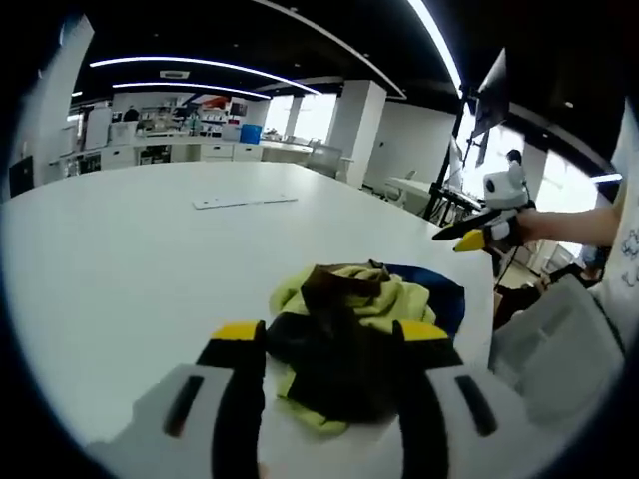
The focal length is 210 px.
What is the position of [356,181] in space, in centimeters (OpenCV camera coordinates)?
(65.8, -120.5, 461.3)

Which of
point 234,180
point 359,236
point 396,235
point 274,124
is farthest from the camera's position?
point 274,124

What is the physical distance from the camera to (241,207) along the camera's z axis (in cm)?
46.4

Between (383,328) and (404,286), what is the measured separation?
6.4cm

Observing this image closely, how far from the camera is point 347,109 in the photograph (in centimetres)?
394.9

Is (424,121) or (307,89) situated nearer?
(424,121)

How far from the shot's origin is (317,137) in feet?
17.058

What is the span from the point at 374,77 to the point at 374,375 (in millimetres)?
4932

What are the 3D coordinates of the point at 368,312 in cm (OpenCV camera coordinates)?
(4.3, 8.1, 20.5)

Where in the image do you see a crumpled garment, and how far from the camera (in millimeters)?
(344,324), 179 millimeters

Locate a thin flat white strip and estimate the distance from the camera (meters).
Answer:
(245, 201), 0.501 meters

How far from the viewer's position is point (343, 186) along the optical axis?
979mm

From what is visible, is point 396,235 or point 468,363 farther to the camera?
point 396,235

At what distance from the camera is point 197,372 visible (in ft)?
0.186

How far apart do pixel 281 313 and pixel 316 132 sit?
5763mm

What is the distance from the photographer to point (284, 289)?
219mm

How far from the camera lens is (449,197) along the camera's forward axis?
809 mm

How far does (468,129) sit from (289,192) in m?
4.894

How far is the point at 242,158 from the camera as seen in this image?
87.59 inches

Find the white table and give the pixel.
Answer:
(140, 249)
